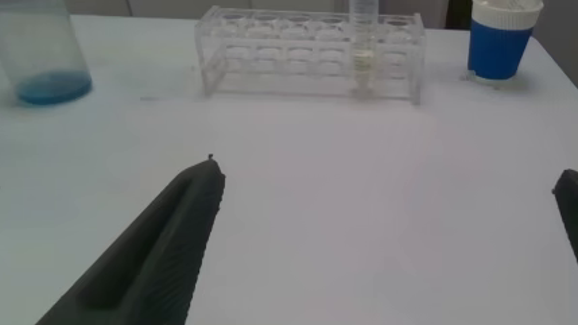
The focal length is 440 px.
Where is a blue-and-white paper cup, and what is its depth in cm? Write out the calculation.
Pixel: (500, 30)
Endpoints: (471, 33), (529, 37)
Apparent size = √((529 − 471)² + (37 − 33)²) = 58 px
Real size ≈ 6.3 cm
Depth = focal length × real size ÷ apparent size = 440 × 6.3 ÷ 58 = 47.8 cm
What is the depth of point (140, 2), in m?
1.372
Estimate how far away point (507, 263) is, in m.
0.306
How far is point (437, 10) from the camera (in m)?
1.197
